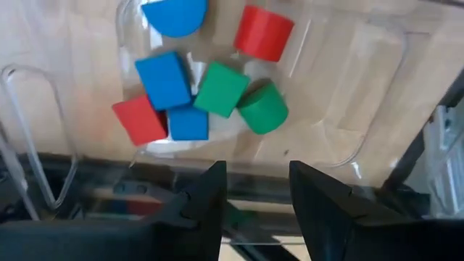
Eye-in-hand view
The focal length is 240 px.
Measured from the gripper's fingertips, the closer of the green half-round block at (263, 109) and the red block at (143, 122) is the green half-round block.
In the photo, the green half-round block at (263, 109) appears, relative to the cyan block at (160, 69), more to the right.
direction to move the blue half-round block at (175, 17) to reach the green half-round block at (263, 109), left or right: right
